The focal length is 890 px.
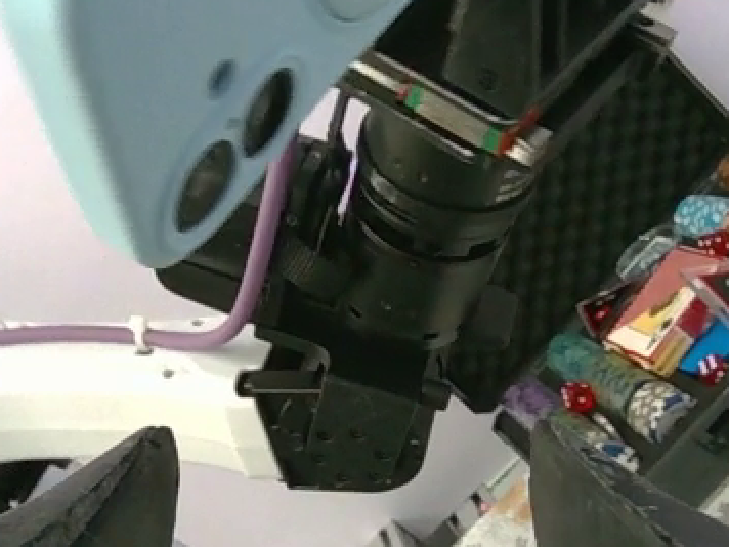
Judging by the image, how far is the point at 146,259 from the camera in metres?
0.135

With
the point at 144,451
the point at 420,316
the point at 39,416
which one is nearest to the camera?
the point at 144,451

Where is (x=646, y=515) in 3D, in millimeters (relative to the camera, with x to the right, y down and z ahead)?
(32, 28, 99)

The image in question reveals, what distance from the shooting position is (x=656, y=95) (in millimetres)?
759

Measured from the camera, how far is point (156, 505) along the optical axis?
13.1 cm

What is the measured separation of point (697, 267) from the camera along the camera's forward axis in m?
0.625

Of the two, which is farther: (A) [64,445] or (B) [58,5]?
(A) [64,445]

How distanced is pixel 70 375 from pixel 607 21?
0.260m

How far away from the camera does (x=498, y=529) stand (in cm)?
73.1

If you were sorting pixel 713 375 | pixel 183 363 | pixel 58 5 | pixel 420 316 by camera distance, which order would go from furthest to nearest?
1. pixel 713 375
2. pixel 183 363
3. pixel 420 316
4. pixel 58 5

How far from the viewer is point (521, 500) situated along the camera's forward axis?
73.6 centimetres

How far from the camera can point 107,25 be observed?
0.100 metres

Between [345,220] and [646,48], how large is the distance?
0.358 ft

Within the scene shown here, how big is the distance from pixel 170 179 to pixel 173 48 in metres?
0.021

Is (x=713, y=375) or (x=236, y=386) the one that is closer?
(x=236, y=386)

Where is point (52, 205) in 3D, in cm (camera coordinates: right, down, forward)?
(-26.4, -5.6, 75.0)

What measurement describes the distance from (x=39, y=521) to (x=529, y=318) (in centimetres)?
69.1

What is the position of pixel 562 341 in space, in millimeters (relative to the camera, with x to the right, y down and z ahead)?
(161, 56, 726)

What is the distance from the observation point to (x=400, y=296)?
303 mm

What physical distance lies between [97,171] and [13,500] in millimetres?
401

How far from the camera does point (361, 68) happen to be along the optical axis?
22.7 cm

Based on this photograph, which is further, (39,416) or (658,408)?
(658,408)

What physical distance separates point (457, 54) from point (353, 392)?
151 mm
